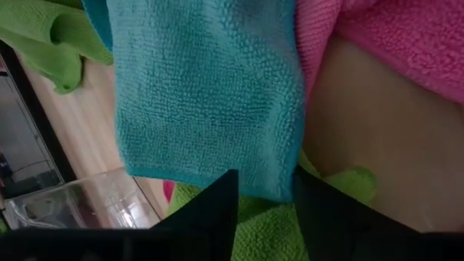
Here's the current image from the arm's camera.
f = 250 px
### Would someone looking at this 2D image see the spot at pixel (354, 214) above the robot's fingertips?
No

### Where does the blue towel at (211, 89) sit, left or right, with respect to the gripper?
Left

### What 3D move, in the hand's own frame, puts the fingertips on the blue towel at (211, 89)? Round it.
Left 3 centimeters, up 4 centimeters, forward 1 centimeter

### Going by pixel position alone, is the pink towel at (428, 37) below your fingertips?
No

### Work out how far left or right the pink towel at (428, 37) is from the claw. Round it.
Right 6 centimeters

